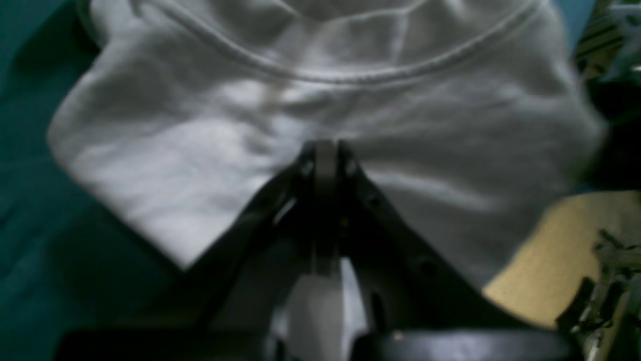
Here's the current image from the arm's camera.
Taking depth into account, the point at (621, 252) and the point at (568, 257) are 1 foot apart.
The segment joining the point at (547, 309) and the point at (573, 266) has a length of 1 foot.
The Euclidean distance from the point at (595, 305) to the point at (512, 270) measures 2 feet.
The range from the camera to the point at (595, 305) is 4 feet.
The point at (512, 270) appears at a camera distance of 4 feet.
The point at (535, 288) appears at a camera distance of 4 feet.
